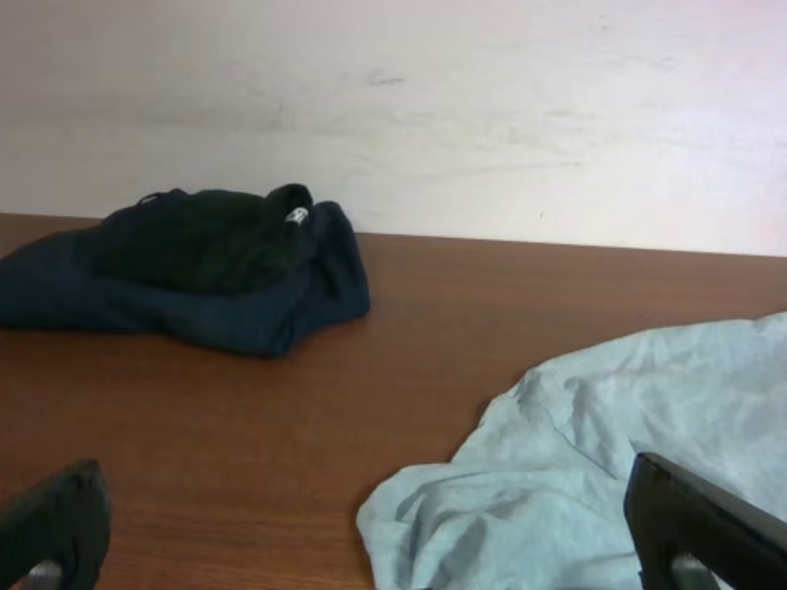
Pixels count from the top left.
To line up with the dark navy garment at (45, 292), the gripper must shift left.
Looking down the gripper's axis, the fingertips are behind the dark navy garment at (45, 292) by 298mm.
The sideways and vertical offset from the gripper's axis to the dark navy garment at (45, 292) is 253mm to the left and 106mm down.
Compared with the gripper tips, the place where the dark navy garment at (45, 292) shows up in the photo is higher.
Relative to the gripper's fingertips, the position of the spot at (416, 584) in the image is lower.
